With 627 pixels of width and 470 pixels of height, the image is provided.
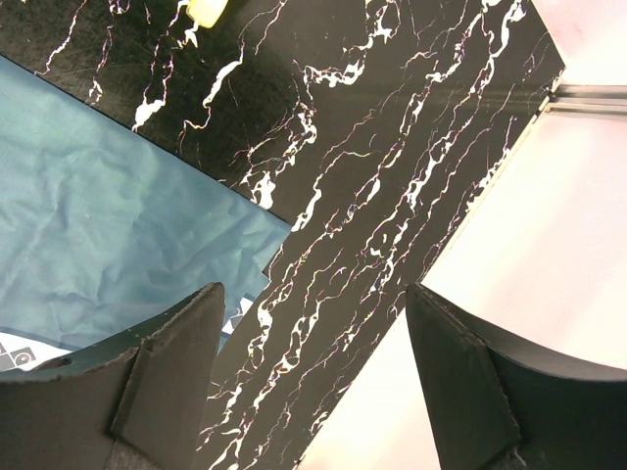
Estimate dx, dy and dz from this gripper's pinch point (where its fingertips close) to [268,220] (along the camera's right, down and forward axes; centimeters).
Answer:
(-4.7, -3.8, 24.0)

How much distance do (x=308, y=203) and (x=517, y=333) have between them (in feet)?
0.974

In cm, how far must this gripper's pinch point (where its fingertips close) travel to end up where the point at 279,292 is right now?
28.6

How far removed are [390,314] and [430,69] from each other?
0.305m

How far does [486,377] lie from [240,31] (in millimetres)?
334

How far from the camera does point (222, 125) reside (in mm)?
343

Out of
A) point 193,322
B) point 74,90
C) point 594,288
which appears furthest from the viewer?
point 594,288

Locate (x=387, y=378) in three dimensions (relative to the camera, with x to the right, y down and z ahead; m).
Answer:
(0.101, 0.200, 0.550)

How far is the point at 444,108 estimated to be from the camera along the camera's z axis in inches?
17.26

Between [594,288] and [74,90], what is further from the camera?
[594,288]

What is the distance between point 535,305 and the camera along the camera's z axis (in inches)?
17.94

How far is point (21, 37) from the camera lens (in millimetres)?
266

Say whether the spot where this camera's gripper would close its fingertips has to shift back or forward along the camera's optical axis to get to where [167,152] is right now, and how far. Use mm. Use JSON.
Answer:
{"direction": "forward", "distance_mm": 181}

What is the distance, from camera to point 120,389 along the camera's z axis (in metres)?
0.072

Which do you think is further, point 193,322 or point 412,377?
point 412,377

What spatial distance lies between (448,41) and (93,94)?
1.149ft

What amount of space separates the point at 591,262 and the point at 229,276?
403mm

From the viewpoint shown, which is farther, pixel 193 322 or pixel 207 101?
pixel 207 101

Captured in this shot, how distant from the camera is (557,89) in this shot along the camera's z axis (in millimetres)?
530

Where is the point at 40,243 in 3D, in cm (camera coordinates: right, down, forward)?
(-22.8, 0.3, 31.2)

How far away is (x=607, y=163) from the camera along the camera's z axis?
0.463 meters

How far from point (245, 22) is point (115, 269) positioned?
0.803 feet

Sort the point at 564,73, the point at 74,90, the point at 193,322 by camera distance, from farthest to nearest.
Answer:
the point at 564,73, the point at 74,90, the point at 193,322

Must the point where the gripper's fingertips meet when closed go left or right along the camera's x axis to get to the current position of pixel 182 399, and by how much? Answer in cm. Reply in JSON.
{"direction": "left", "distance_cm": 3.5}

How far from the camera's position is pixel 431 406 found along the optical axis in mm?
116

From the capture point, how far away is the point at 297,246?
1.373 feet

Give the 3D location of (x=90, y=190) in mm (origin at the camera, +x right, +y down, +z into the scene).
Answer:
(-187, -40, 314)
